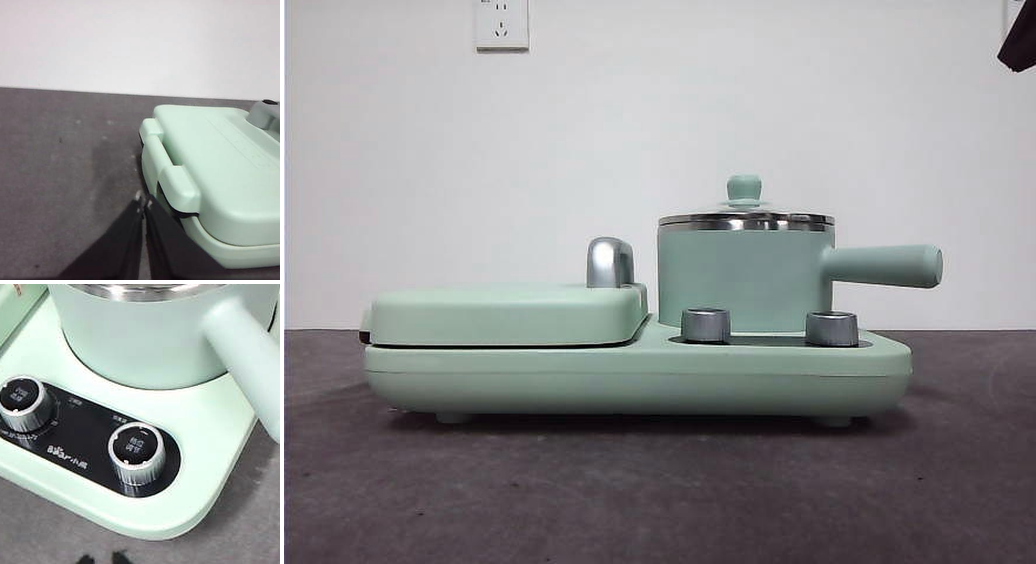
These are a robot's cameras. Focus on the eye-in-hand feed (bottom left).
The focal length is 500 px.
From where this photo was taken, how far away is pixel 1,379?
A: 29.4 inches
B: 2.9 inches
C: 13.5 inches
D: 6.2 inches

C

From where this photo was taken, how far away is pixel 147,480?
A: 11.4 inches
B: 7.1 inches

A

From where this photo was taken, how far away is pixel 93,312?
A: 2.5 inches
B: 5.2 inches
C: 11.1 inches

C

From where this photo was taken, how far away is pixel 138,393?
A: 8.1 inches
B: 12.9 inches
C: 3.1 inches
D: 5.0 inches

B

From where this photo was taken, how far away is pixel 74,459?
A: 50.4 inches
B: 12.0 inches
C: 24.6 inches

B

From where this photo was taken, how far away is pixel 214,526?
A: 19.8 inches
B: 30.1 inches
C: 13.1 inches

C

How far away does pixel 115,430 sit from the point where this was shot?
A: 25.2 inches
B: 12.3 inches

B

